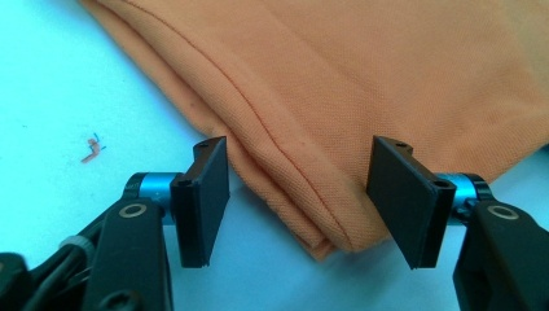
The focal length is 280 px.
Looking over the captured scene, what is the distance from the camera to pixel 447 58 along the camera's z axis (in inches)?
5.51

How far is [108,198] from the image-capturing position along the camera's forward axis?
10.3cm

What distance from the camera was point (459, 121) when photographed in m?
0.116

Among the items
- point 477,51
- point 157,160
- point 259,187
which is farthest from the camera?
point 477,51

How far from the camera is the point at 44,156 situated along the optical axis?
11.0 cm

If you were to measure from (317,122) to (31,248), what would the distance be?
0.356 feet

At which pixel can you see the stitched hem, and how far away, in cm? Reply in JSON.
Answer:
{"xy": [272, 139], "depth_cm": 9.6}

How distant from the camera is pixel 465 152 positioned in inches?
4.11

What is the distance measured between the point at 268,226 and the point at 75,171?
3.04 inches

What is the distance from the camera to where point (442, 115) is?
4.58 inches

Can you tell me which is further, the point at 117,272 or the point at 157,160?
the point at 157,160

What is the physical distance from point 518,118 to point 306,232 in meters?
0.099

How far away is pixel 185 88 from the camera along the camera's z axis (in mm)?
111

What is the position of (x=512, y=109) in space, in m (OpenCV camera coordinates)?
(0.102, -0.020, 0.119)

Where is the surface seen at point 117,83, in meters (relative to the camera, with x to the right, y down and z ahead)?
(-0.074, -0.034, 0.131)

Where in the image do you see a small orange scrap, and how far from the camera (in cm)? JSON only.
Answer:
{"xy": [95, 149], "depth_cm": 11.3}

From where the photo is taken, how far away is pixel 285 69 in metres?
0.127

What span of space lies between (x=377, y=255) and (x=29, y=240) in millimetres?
119

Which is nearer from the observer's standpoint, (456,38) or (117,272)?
(117,272)
